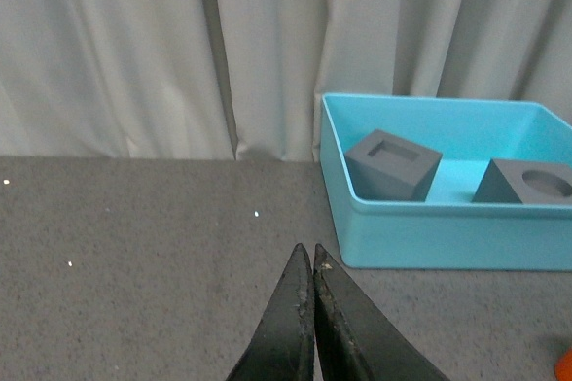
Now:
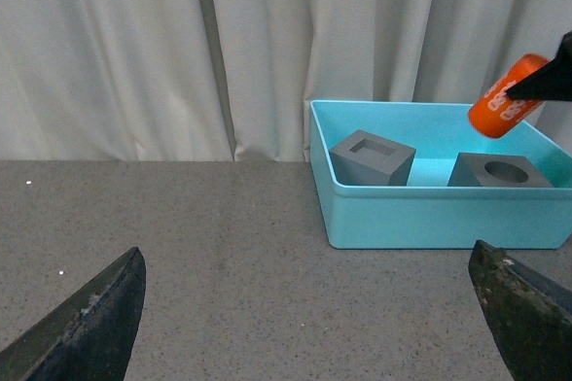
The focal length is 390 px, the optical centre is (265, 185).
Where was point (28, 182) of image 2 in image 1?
[6, 181]
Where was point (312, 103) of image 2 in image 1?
[325, 97]
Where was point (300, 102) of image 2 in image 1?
[310, 95]
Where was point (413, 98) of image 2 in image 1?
[439, 91]
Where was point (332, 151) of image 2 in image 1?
[348, 155]
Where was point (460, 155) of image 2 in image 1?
[493, 161]
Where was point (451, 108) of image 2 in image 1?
[482, 105]
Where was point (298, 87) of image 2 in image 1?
[308, 79]
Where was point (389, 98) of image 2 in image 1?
[411, 90]
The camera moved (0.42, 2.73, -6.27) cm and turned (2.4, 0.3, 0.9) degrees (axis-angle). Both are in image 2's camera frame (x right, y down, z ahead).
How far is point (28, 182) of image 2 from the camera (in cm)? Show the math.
Match in image 1: (6, 181)
Lens distortion: small
With the camera's turn undone = (6, 181) rotated by (-2.4, -0.3, -0.9) degrees = (3, 201)
Disparity in x = 3 − 28 = -25 px
Pixels from centre = 3 − 265 = -262 px
Depth = (focal length × move right − pixels from centre × move ahead) / disparity = (390 × 0.42 − (-262) × (-6.27)) / (-25) = (163.8 − 1642.74) / (-25) = -1478.94 / (-25) = 59.2 cm
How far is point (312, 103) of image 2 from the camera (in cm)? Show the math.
Match in image 1: (325, 97)
Lens distortion: small
With the camera's turn undone = (325, 97) rotated by (-2.4, -0.3, -0.9) degrees = (321, 113)
Disparity in y = 113 − 103 = 10 px
Pixels from centre = 113 − 185 = -72 px
Depth = (focal length × move down − pixels from centre × move ahead) / disparity = (390 × 2.73 − (-72) × (-6.27)) / 10 = (1064.7 − 451.44) / 10 = 613.26 / 10 = 61.3 cm
